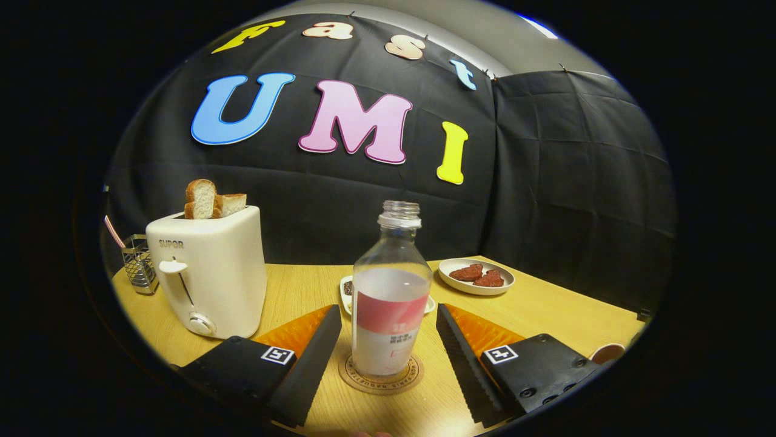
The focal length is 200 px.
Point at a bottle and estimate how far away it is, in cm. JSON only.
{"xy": [391, 291], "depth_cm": 12.5}
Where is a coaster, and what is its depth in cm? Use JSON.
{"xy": [381, 375], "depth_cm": 14.3}
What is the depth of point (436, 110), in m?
0.66
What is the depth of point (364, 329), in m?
0.14
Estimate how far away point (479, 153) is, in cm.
84.7
